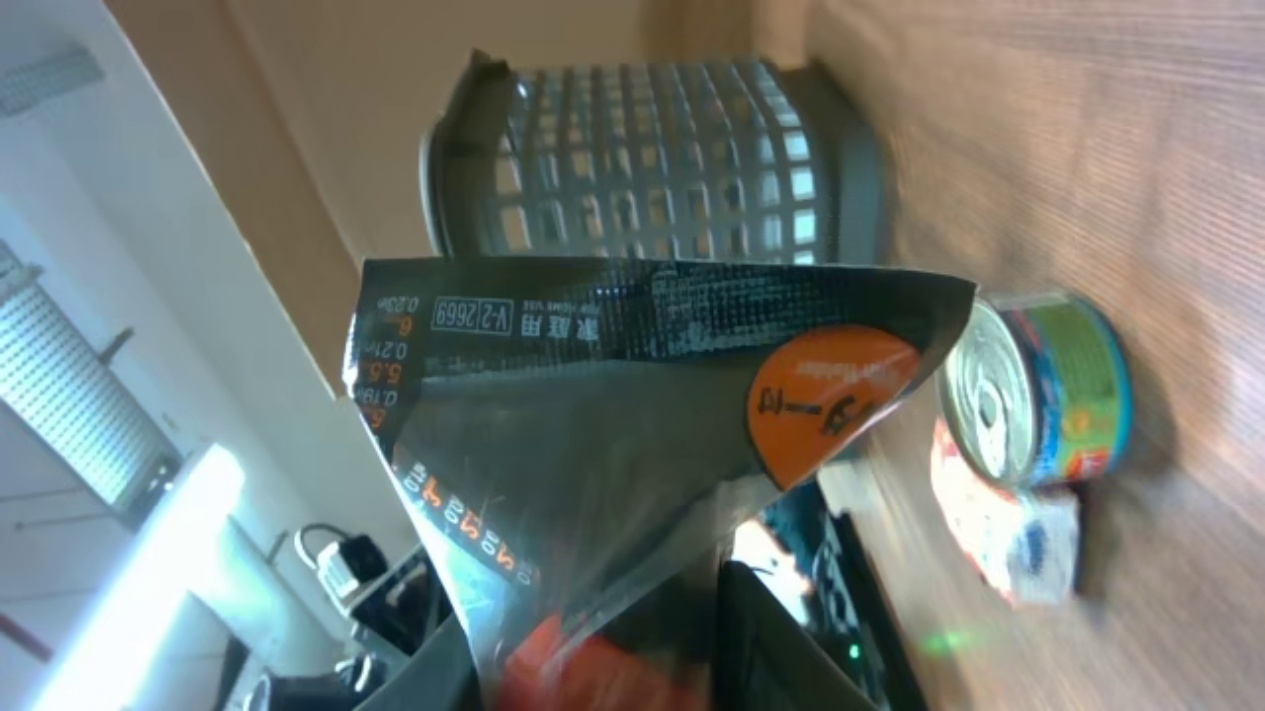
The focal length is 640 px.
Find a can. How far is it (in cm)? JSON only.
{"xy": [1034, 376], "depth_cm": 21.4}
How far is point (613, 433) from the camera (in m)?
0.073
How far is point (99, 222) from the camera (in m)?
2.039
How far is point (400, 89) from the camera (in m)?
0.799
